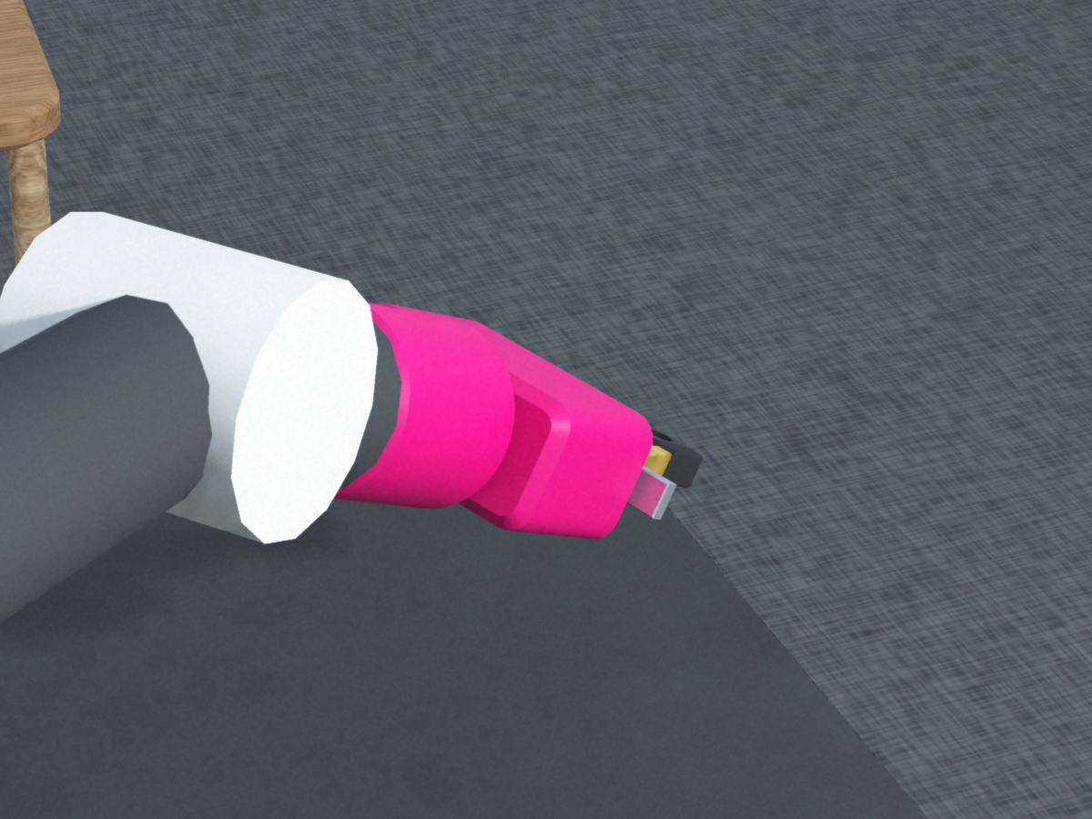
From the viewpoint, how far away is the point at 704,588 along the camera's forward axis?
1357mm

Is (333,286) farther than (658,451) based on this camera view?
No

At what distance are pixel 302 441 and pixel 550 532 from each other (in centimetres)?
15.6

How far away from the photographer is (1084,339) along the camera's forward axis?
3.112m

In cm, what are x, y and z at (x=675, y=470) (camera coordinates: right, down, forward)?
(4.6, 2.1, 121.1)

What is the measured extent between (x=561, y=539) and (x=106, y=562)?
18.3cm

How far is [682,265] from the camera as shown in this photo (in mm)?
3225

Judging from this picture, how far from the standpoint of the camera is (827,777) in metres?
1.253

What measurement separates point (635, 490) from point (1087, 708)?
1.550 m

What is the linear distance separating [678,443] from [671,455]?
0.028 m

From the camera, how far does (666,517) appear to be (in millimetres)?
1400

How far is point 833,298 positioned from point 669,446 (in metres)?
1.978

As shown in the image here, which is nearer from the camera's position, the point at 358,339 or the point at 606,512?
the point at 358,339

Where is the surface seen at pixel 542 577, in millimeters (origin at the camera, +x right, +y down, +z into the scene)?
(-1, 67, 1363)

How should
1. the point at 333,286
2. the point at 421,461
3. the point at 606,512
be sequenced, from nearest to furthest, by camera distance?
the point at 333,286 < the point at 421,461 < the point at 606,512

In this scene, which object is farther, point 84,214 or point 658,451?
point 658,451

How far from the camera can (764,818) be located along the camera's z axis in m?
1.232

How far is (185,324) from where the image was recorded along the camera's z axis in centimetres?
95.7

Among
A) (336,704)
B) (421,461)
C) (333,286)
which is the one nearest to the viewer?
(333,286)

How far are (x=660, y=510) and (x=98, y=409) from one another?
0.949 ft

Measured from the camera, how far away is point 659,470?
1204 millimetres

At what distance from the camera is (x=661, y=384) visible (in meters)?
3.039

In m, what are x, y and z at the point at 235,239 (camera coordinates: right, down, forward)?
(-0.295, -0.161, 3.260)
